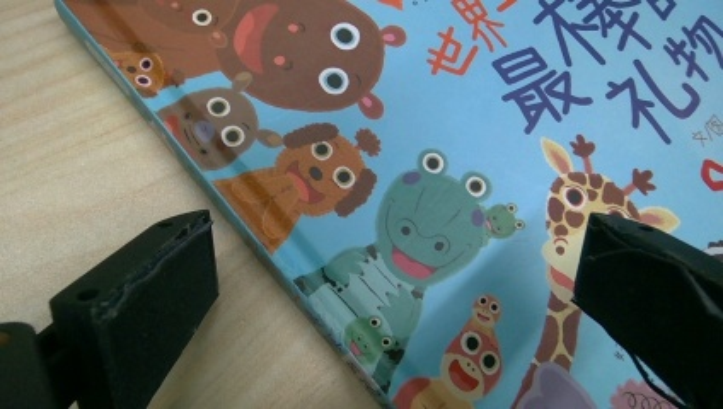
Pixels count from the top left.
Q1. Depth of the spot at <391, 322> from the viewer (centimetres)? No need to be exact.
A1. 9 centimetres

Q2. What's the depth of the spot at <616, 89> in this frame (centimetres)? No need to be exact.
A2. 12 centimetres

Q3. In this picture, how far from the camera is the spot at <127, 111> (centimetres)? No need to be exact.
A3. 11 centimetres

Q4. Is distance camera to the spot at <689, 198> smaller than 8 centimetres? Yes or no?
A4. no

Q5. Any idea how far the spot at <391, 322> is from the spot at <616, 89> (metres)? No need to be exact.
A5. 0.11 metres

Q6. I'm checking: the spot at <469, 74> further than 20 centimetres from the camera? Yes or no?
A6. no

